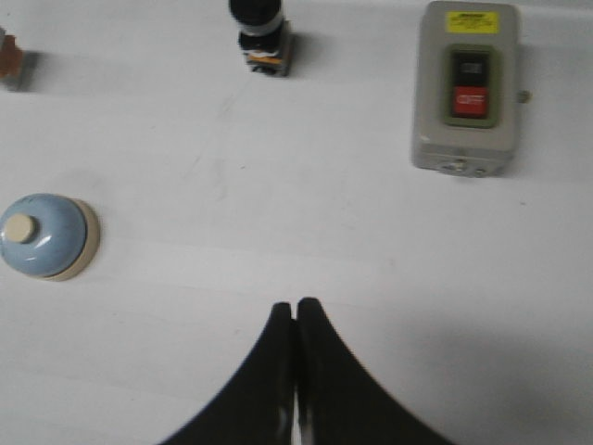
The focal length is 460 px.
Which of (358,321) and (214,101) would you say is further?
(214,101)

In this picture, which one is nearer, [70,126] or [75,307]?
[75,307]

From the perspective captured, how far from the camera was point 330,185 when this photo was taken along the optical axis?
328 mm

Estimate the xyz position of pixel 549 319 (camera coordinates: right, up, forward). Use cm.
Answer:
(16.2, -6.8, 29.2)

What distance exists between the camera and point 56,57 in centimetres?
37.4

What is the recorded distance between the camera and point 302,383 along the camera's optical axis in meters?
0.093

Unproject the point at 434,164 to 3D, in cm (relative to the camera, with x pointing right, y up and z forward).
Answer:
(9.4, 3.2, 30.7)

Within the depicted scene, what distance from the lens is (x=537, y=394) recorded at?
0.930 ft

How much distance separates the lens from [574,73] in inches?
12.87

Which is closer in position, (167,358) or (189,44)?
(167,358)

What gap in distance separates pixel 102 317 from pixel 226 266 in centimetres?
9.4

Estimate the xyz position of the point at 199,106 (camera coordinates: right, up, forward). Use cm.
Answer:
(-7.2, 8.1, 35.2)

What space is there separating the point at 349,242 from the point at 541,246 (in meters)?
0.125

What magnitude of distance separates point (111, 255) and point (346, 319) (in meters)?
0.174

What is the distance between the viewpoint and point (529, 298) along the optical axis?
296 mm

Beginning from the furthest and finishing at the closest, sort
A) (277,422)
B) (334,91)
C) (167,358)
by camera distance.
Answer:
1. (334,91)
2. (167,358)
3. (277,422)

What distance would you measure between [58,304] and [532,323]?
32.1 cm

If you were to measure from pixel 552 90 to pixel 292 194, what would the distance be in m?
0.198

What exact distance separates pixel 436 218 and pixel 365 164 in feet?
0.204

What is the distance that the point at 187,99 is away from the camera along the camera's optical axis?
1.161 feet

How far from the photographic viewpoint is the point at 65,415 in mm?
311

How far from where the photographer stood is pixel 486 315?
0.297 metres

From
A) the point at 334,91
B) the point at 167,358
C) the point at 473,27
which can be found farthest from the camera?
the point at 334,91
